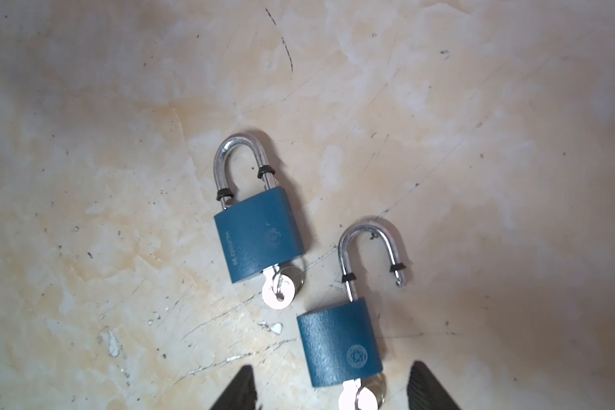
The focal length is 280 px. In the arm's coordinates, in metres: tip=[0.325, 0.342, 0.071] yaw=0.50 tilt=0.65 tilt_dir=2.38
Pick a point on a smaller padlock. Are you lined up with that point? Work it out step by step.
Smaller padlock: at (339, 349)
Where the gripper would land if it went straight down: (346, 346)
Gap right in the image ≈ -0.004 m
Gap up in the image ≈ -0.001 m
Image right, in the arm's axes = (cos(yaw), sin(yaw)) = (cos(0.50), sin(0.50)) = (0.878, 0.479)
Image up, in the arm's axes = (-sin(yaw), cos(yaw)) = (-0.479, 0.878)
Move = gap right · image right + gap up · image up = -0.004 · (0.878, 0.479) + (-0.001) · (-0.479, 0.878) = (-0.003, -0.003) m
Target = tip + move = (0.325, 0.342) + (-0.003, -0.003) = (0.322, 0.339) m
Length of the move = √((-0.003)² + (-0.003)²) = 0.004 m
Lined up (within 0.02 m)? 0.004 < 0.02, so yes
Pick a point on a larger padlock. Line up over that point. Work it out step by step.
Larger padlock: at (259, 238)
Where the gripper would land if it went straight down: (346, 346)
Gap right in the image ≈ -0.046 m
Gap up in the image ≈ 0.051 m
Image right, in the arm's axes = (cos(yaw), sin(yaw)) = (cos(0.50), sin(0.50)) = (0.878, 0.479)
Image up, in the arm's axes = (-sin(yaw), cos(yaw)) = (-0.479, 0.878)
Move = gap right · image right + gap up · image up = -0.046 · (0.878, 0.479) + 0.051 · (-0.479, 0.878) = (-0.065, 0.023) m
Target = tip + move = (0.325, 0.342) + (-0.065, 0.023) = (0.260, 0.365) m
Length of the move = √((-0.065)² + 0.023²) = 0.069 m
Lined up to begin with (within 0.02 m)? 0.069 ≥ 0.02, so no
